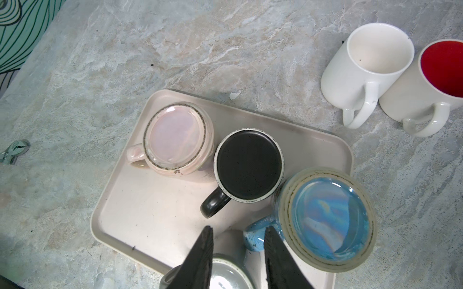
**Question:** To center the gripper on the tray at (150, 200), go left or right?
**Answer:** It's left for the tray at (150, 200).

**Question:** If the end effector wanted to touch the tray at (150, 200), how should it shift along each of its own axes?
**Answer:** Move 148 millimeters to the left, 119 millimeters down and 144 millimeters forward.

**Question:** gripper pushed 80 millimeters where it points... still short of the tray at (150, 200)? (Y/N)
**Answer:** Y

